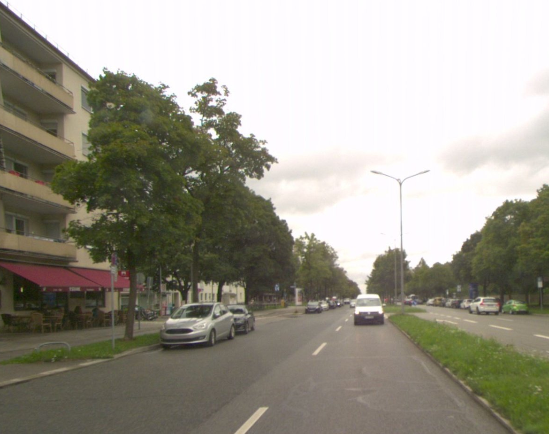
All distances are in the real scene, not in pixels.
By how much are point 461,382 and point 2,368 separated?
11.7m

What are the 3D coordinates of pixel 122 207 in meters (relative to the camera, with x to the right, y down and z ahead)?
(-4.63, -0.15, 15.43)

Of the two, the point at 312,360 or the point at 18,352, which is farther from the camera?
the point at 18,352

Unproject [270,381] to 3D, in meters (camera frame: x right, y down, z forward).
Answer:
(-0.05, 3.35, 8.55)

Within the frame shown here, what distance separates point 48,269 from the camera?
24322 mm

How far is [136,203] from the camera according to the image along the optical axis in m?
15.4

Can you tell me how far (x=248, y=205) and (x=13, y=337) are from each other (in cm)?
1161

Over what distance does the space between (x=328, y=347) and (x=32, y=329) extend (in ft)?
53.4

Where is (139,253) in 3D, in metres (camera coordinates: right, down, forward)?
(-4.48, 1.41, 16.36)

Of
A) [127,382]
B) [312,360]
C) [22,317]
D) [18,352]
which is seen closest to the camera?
[127,382]

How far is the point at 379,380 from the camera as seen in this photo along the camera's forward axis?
8.03 meters

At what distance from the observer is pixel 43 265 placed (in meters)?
24.3

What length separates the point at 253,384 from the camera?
837cm

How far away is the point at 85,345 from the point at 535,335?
17.6m

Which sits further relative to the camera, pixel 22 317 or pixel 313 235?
pixel 313 235

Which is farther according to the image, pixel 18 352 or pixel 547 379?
pixel 18 352

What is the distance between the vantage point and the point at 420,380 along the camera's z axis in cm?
767

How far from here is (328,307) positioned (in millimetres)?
59402

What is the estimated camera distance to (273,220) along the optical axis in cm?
5313

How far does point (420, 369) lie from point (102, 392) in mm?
6558

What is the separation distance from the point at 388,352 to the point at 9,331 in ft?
59.3

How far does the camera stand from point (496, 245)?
4488cm

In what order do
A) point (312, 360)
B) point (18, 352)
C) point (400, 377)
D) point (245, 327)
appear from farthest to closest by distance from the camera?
point (245, 327), point (18, 352), point (312, 360), point (400, 377)
